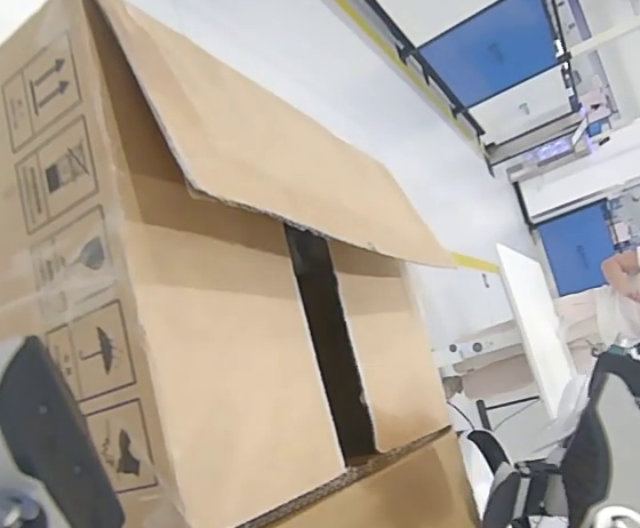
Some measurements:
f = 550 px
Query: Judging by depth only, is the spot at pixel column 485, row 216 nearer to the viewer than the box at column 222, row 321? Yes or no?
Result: No
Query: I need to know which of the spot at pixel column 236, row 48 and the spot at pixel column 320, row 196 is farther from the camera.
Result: The spot at pixel column 236, row 48
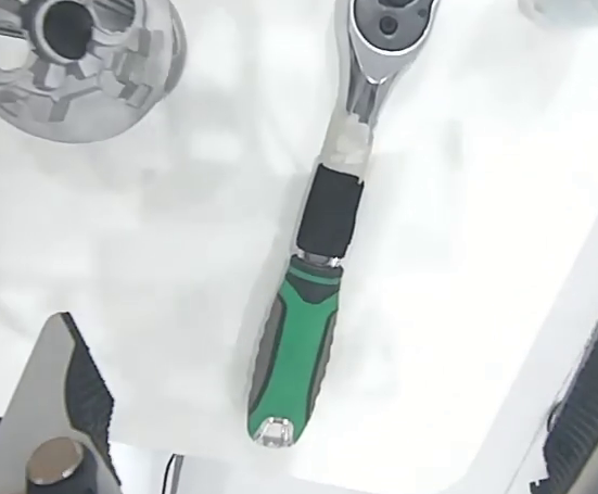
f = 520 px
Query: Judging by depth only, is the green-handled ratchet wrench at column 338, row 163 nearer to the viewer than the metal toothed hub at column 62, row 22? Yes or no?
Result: No
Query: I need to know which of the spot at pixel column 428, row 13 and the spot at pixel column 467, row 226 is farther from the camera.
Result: The spot at pixel column 467, row 226
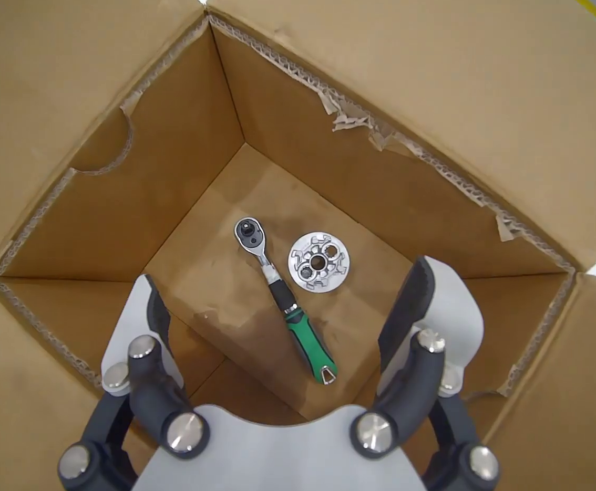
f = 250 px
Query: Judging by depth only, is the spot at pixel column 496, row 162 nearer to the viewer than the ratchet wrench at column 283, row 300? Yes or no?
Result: Yes
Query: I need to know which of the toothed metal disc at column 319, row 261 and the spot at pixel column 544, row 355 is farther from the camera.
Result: The toothed metal disc at column 319, row 261
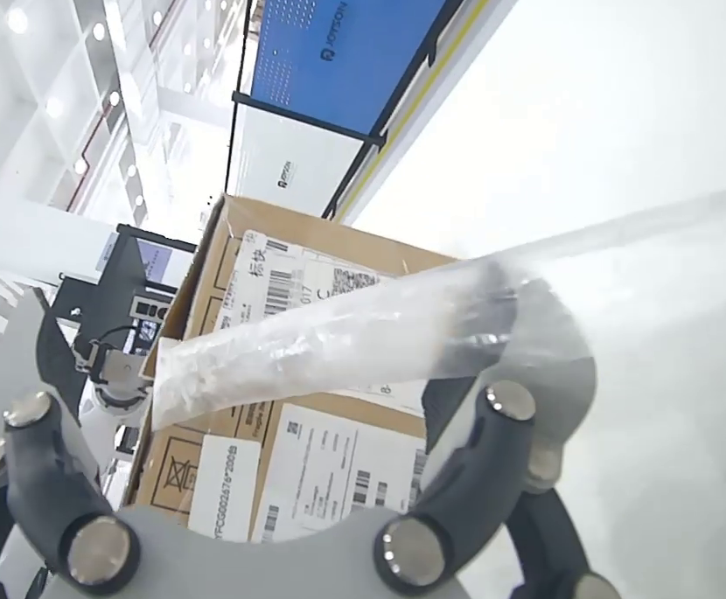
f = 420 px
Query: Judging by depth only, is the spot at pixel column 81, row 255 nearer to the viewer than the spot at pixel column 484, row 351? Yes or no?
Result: No
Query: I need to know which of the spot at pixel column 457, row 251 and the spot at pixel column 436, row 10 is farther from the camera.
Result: The spot at pixel column 436, row 10
